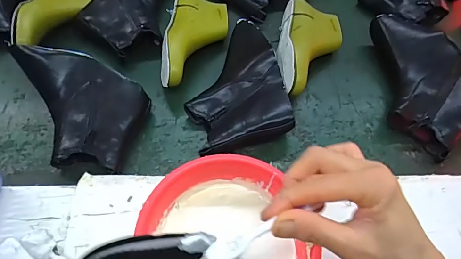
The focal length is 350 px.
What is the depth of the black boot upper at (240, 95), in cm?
58.7
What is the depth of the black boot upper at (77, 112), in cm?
53.0
